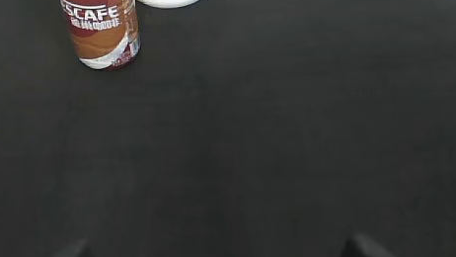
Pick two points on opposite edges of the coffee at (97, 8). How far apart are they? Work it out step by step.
True span: about 5.2 cm
Endpoints: (66, 14), (135, 2)
Span in pixels = sqrt((135 - 66)^2 + (14 - 2)^2) = 70 px
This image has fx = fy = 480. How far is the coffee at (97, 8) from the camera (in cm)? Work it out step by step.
Distance from the camera = focal length * true span / span in pixels = 480 * 5.2 / 70 = 35.7 cm
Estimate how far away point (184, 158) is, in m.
0.340
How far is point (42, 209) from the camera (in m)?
0.317
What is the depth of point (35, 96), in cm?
37.5
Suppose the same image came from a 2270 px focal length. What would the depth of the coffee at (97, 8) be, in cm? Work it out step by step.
Distance from the camera = focal length * true span / span in pixels = 2270 * 5.2 / 70 = 168.6 cm
